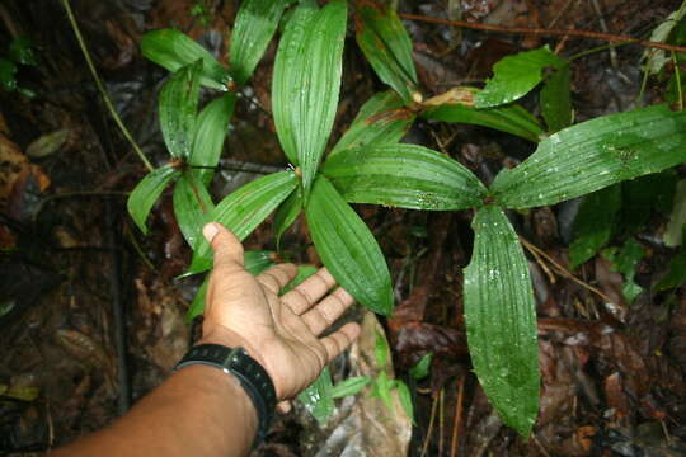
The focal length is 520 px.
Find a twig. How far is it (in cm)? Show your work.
Location: (564, 271)
Edges: (520, 239), (610, 302)
Span in the image = √((610 − 520)² + (302 − 239)²) = 110 px
Real span ≈ 10.8 cm
Depth = focal length × real span / span in the image = 520 × 10.8 / 110 = 51.1 cm
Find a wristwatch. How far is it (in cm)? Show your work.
Location: (244, 376)
Edges: (200, 344), (273, 411)
Span in the image = √((273 − 200)² + (411 − 344)²) = 99 px
Real span ≈ 6.6 cm
Depth = focal length × real span / span in the image = 520 × 6.6 / 99 = 34.7 cm
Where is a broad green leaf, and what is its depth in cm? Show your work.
Location: (502, 320)
Edges: (489, 206), (522, 434)
Span in the image = √((522 − 489)² + (434 − 206)²) = 230 px
Real span ≈ 15.7 cm
Depth = focal length × real span / span in the image = 520 × 15.7 / 230 = 35.5 cm
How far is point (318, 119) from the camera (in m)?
0.38
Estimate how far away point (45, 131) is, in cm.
69.9
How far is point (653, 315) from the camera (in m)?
0.49
